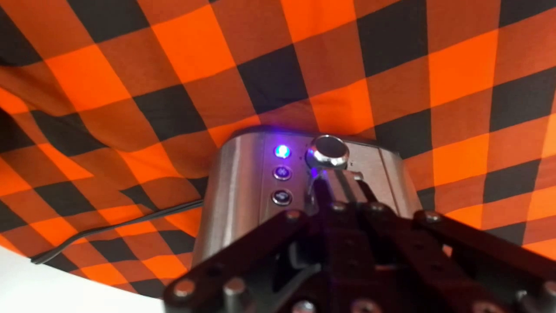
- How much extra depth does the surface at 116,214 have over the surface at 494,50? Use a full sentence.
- The depth gap between the surface at 494,50 and the farther surface at 116,214 is 11.1 cm.
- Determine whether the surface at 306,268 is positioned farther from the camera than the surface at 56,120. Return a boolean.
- false
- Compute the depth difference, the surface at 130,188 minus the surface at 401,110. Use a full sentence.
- The depth gap between the surface at 401,110 and the farther surface at 130,188 is 5.1 cm.
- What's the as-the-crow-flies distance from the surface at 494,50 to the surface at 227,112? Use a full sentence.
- The direct distance between the surface at 494,50 and the surface at 227,112 works out to 17.8 cm.
